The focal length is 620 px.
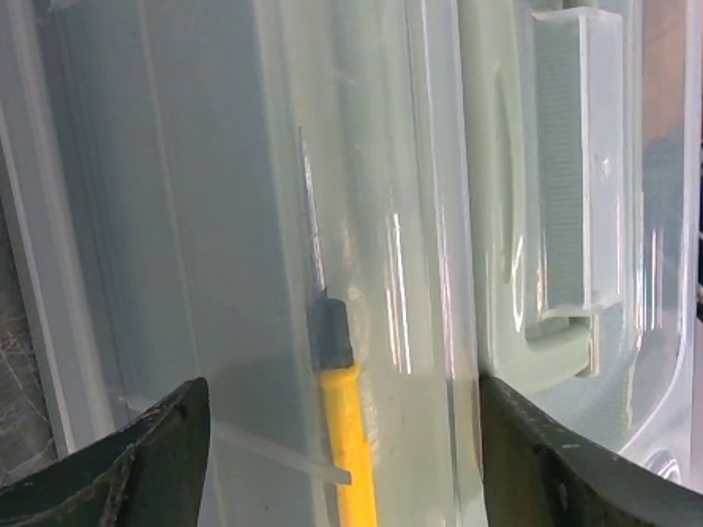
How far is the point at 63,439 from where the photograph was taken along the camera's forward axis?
275 millimetres

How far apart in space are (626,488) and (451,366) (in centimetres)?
6.2

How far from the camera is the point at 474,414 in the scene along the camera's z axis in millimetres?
143

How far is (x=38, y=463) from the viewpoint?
0.897 ft

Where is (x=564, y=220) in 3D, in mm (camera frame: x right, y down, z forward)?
(59, -12, 173)

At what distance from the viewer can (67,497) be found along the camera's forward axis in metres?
0.077

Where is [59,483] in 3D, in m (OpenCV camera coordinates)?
(-0.040, 0.030, 0.083)

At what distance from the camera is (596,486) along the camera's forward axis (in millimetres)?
79

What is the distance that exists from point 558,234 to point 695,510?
113mm

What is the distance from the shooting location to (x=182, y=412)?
4.71 inches

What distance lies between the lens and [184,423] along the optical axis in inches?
4.67

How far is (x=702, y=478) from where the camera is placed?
835 mm

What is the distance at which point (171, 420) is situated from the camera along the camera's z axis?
0.370 ft

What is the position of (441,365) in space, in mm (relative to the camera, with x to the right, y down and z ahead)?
(20, 23, 137)
